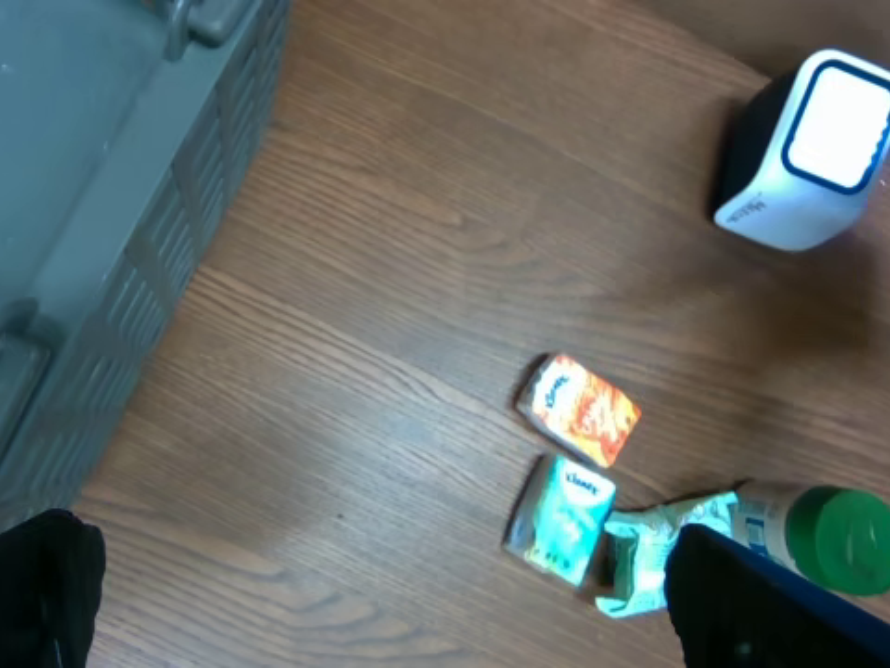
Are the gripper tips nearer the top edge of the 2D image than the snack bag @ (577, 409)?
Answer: No.
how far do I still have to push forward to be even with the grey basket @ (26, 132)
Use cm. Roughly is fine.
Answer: 34 centimetres.
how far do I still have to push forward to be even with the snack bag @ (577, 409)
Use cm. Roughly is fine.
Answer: 29 centimetres.
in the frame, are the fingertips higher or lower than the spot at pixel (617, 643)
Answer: Higher.
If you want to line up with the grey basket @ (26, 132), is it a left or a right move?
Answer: Left.
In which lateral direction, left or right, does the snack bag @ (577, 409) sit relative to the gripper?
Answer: Right.
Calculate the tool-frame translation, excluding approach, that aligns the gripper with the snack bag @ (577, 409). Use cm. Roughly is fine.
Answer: Right 14 centimetres and down 16 centimetres.
